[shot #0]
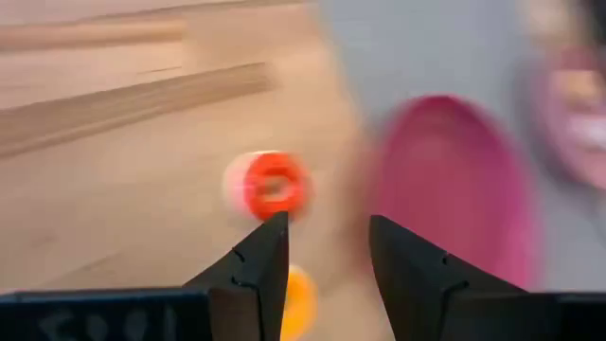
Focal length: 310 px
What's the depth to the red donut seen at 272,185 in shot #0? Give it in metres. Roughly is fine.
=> 0.20 metres.
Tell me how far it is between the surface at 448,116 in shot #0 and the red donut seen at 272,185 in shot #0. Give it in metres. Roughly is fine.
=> 0.17 metres.
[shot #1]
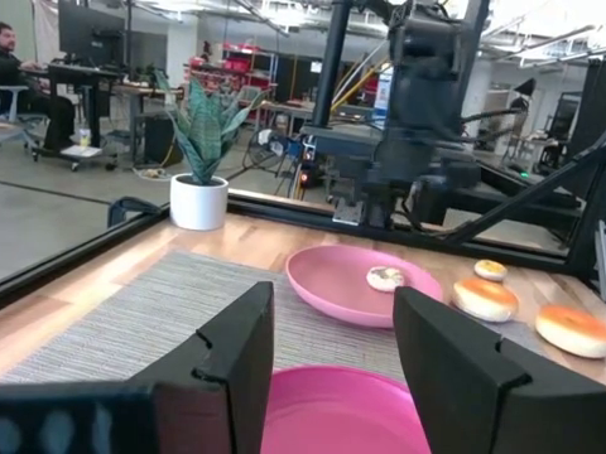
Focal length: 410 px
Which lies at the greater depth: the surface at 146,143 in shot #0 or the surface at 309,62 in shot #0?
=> The surface at 309,62 in shot #0.
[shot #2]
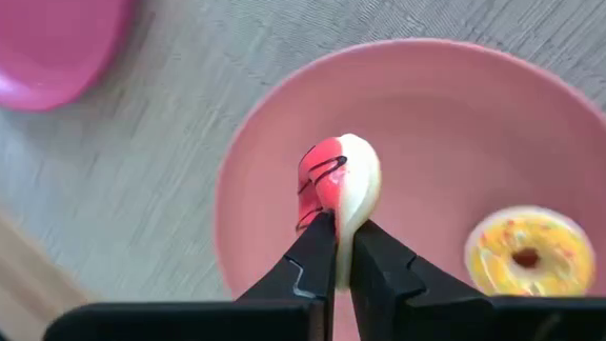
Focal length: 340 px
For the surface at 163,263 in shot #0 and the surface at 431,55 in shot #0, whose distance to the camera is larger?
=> The surface at 431,55 in shot #0.
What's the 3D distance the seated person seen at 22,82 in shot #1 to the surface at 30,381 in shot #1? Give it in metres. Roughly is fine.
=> 4.20 metres.
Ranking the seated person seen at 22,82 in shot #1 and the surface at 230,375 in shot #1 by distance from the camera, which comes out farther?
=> The seated person seen at 22,82 in shot #1.
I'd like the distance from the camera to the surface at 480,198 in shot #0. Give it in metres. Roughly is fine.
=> 0.27 metres.
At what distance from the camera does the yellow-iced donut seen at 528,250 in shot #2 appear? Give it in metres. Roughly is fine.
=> 0.14 metres.
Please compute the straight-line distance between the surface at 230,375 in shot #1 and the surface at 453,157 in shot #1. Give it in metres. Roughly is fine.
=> 0.52 metres.
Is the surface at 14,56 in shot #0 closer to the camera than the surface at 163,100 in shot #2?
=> Yes.
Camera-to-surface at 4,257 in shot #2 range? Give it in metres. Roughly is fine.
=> 0.33 metres.
